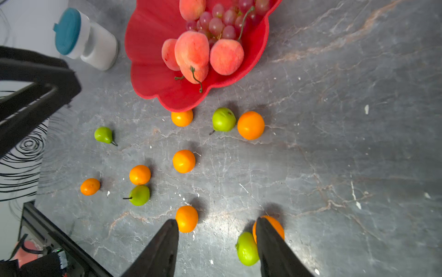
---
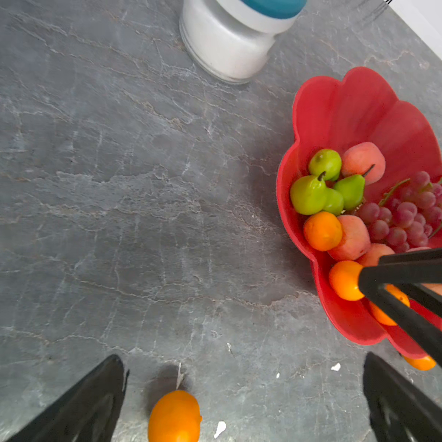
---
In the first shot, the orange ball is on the left.
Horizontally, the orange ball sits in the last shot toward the right.
